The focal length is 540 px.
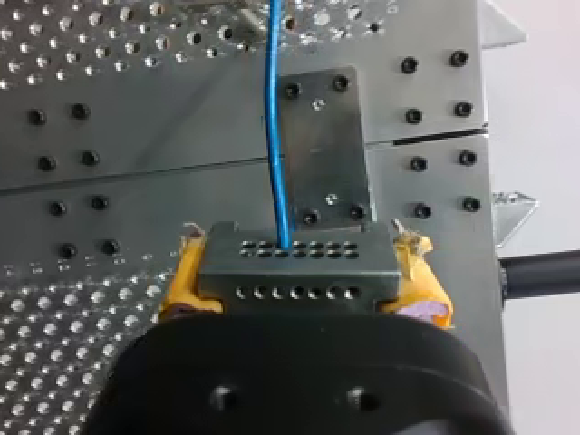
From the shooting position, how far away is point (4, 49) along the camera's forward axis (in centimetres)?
37.6

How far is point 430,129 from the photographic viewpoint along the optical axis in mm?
360

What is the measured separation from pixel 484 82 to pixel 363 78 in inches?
3.27

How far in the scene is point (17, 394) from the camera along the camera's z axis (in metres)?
0.404

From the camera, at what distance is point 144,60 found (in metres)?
0.372

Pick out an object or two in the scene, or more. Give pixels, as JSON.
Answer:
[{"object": "blue cable", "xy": [278, 136]}, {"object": "grey connector", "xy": [296, 263]}]

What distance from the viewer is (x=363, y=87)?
362 millimetres

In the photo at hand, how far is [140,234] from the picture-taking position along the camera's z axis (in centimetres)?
37.9

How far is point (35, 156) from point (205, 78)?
0.432ft

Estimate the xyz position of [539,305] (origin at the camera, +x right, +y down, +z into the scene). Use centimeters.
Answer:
(18.5, 6.5, 40.2)

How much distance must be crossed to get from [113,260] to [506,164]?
282 mm

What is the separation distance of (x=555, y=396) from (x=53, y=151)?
1.356 ft

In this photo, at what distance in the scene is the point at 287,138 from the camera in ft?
1.210

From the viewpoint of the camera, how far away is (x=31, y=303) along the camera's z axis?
392 mm

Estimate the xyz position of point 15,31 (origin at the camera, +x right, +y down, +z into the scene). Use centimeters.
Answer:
(-18.3, -12.4, 37.2)
